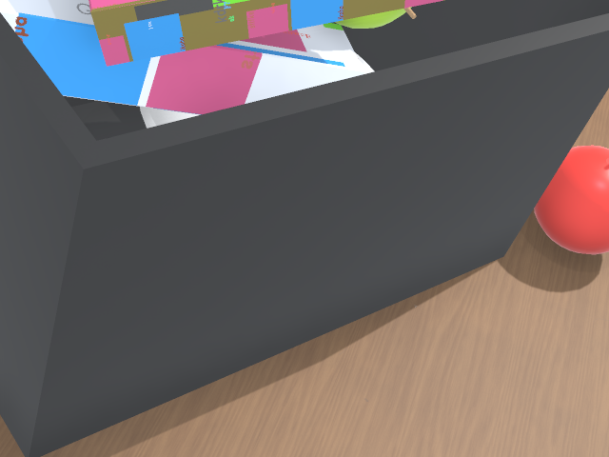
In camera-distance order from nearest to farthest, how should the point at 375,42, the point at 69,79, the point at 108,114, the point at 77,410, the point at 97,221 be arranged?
the point at 97,221 → the point at 77,410 → the point at 69,79 → the point at 108,114 → the point at 375,42

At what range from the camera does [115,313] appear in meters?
0.39

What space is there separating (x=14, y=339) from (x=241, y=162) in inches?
4.66

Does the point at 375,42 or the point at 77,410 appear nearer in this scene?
the point at 77,410

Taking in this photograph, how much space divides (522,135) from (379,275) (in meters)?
0.10

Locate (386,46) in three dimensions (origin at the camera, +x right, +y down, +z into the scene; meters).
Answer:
(0.049, -0.108, 0.623)

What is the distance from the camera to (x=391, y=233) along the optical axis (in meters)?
0.49

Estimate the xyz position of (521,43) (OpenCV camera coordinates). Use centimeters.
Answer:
(9.2, -7.8, 44.4)

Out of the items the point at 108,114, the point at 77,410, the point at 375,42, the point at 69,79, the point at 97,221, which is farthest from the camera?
the point at 375,42

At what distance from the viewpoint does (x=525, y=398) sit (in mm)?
538

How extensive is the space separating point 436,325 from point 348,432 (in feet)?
0.30

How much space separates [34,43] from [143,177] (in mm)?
139

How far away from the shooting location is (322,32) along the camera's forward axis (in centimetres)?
51.6

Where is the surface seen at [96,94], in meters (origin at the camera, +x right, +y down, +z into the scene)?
(-0.094, -0.060, 0.473)

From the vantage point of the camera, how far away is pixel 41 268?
367mm

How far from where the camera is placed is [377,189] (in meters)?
0.45

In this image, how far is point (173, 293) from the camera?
0.41 m

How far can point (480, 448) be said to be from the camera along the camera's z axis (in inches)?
19.97

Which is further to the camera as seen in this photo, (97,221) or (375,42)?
(375,42)

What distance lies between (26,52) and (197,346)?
15.8 centimetres

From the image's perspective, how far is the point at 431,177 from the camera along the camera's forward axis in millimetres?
473

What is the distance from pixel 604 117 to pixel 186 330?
1.382ft

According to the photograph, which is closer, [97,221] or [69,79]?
[97,221]
